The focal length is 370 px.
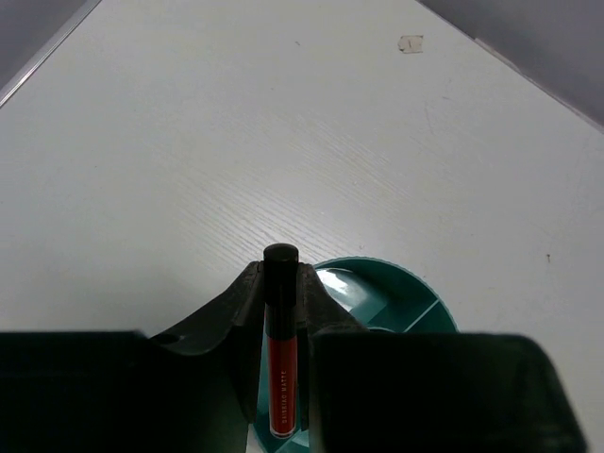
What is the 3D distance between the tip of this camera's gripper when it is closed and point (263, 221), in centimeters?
18.7

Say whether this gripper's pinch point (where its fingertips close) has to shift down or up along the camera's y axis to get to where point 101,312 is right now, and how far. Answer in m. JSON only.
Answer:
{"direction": "down", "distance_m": 0.050}

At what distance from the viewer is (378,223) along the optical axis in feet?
1.15

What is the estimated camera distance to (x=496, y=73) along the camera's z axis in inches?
15.89

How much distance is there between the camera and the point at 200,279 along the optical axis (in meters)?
0.32

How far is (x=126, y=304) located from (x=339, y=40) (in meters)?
0.32

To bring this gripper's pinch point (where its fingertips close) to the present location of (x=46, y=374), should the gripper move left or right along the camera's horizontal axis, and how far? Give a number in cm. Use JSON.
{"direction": "left", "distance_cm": 1.6}

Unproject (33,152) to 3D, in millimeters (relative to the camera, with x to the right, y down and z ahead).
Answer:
(-221, -66, 310)

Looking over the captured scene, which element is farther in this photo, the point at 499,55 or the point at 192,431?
the point at 499,55

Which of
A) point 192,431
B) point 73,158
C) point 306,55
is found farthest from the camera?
point 306,55

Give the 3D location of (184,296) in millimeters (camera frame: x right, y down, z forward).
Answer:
(-93, 56, 311)

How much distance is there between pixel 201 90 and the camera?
34.4cm

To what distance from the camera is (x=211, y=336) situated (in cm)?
7.7

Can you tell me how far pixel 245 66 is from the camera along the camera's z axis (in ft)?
1.17

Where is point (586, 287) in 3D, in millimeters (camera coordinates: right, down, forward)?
(302, 59, 379)

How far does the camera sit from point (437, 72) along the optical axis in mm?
390

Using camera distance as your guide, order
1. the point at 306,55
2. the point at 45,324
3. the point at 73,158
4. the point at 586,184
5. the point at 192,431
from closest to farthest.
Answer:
the point at 192,431, the point at 45,324, the point at 73,158, the point at 306,55, the point at 586,184

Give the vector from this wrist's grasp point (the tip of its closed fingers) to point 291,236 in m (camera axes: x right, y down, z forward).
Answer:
(0.002, -0.011, 0.185)

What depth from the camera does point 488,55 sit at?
15.97 inches

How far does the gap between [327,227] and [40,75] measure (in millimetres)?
288

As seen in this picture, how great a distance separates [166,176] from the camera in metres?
0.33

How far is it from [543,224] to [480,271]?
0.302ft

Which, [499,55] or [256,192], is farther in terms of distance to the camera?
[499,55]

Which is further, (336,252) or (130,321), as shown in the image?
(336,252)

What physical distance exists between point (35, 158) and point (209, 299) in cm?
18.9

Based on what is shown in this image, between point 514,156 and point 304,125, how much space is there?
0.23 m

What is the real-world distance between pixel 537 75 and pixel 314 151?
0.29 m
